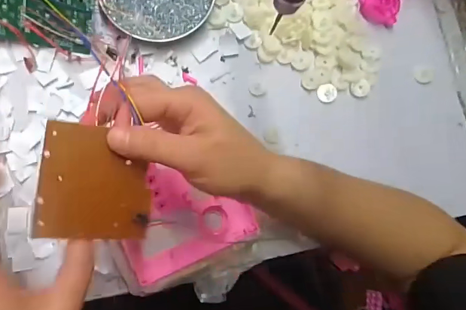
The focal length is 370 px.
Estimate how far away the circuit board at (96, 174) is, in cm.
23.9
